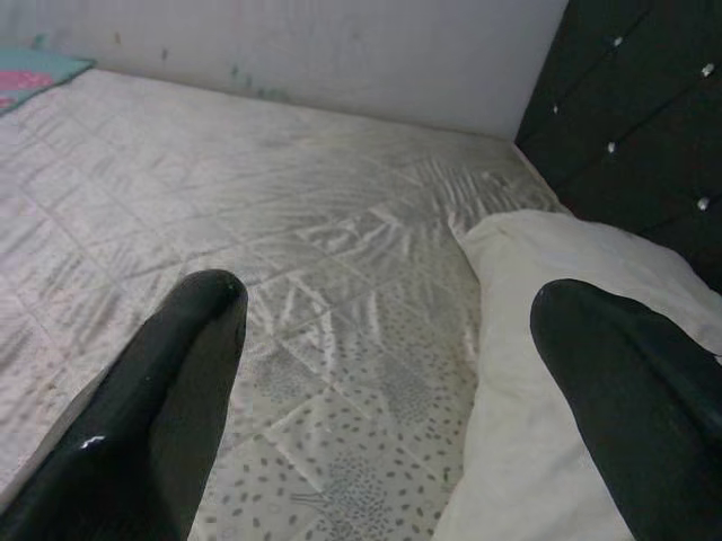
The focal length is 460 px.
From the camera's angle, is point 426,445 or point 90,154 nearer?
point 426,445

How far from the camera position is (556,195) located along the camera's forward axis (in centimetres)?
112.5

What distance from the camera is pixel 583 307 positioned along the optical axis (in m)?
0.088

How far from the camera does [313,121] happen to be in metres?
1.211

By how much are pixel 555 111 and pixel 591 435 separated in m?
1.243

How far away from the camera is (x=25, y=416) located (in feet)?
1.376

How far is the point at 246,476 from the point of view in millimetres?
419

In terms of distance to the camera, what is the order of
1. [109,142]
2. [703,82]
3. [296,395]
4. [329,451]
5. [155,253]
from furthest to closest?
[109,142] → [703,82] → [155,253] → [296,395] → [329,451]

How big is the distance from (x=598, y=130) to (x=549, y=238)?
515 mm

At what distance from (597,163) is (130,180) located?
936 mm

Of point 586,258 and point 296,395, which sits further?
point 586,258

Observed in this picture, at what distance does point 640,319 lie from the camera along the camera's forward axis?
0.254 ft

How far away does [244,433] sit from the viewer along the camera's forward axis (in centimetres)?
45.2

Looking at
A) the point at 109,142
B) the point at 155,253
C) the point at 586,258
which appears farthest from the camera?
the point at 109,142

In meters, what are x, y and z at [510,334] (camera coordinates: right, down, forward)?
(0.156, 0.068, 0.497)

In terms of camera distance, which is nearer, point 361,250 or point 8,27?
point 361,250

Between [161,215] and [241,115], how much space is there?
524 mm

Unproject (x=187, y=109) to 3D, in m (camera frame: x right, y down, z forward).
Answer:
(-0.433, -0.392, 1.093)

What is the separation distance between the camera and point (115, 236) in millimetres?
653

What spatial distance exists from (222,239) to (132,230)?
0.424 feet

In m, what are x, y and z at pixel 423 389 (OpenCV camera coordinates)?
(0.067, 0.141, 0.549)

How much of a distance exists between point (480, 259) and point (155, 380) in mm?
709

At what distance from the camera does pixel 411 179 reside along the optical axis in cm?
103.3
